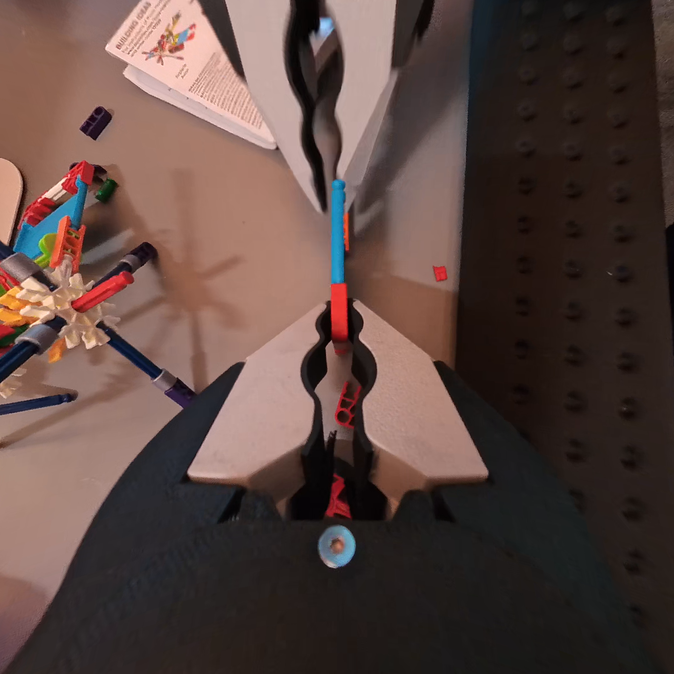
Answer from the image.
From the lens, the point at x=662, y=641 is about 4.9 in away.
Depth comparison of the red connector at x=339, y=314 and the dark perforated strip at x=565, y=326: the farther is the dark perforated strip.
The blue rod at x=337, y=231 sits 5.0 in from the camera.
